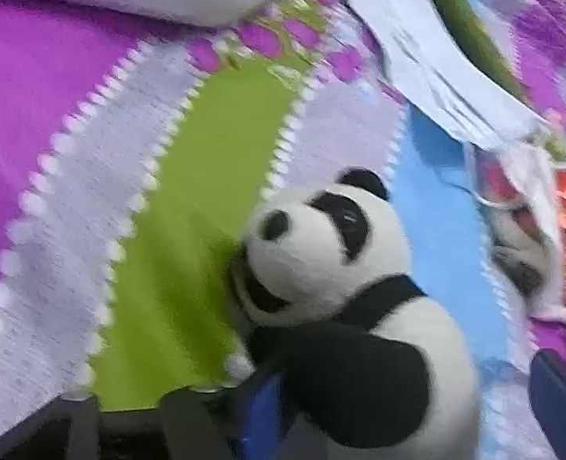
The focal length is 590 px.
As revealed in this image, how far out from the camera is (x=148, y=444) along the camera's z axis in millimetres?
92

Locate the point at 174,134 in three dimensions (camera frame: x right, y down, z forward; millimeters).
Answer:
(-45, -38, 237)

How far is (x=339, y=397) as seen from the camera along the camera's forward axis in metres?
0.14

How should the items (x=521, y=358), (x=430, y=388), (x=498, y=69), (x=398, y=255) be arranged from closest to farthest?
1. (x=430, y=388)
2. (x=398, y=255)
3. (x=521, y=358)
4. (x=498, y=69)

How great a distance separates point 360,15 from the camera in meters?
0.37

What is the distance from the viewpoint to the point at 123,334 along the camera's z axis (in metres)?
0.17

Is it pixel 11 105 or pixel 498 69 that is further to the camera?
pixel 498 69

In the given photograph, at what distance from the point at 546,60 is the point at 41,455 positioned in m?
0.60

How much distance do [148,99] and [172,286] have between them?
0.09 metres

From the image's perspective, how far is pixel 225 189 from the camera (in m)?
0.23

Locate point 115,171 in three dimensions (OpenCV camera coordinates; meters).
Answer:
(-0.059, -0.020, 0.200)

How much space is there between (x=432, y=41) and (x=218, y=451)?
384 mm

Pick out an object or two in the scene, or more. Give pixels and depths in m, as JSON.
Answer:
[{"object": "small black-and-white panda plush", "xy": [358, 329], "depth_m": 0.153}]

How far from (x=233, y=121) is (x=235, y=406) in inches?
6.99

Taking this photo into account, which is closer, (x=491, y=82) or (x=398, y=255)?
(x=398, y=255)

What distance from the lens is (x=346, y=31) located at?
34.2 cm

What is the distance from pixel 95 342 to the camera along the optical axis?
0.17 meters

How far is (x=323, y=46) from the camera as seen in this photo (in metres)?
0.33
